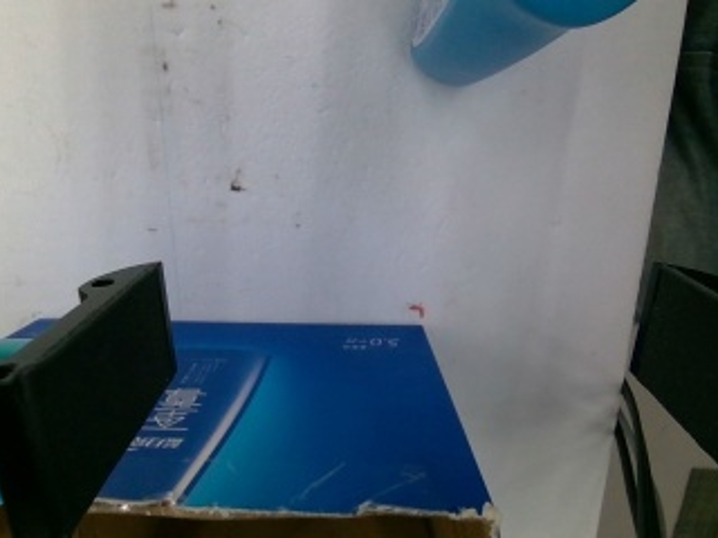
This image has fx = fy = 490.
**Question:** Is the bottle @ x=479, y=36 or is pixel x=205, y=225 the farther one from the camera? Answer in a sentence.
**Answer:** Pixel x=205, y=225 is further.

**Question:** Distance from camera: which is greater, pixel x=689, y=415 or pixel x=389, y=323? Answer in a sentence.
**Answer:** That would be pixel x=389, y=323.

**Question:** At what distance from the camera does pixel x=353, y=276 appear, in cm? Round it. Tell me briefly.
**Answer:** Somewhere near 31 cm.

**Question:** please estimate depth for pixel x=409, y=93
(in cm) Round it. Tell me briefly.
**Answer:** Roughly 28 cm.

**Question:** What is the distance between the camera and pixel x=373, y=99, in cm? Round it. Answer in a sentence.
**Answer:** It's roughly 28 cm from the lens.

**Question:** How far into the scene is pixel x=638, y=198, counting from the camera, in cm? Round it. Answer in a sentence.
**Answer:** Pixel x=638, y=198 sits about 30 cm away.

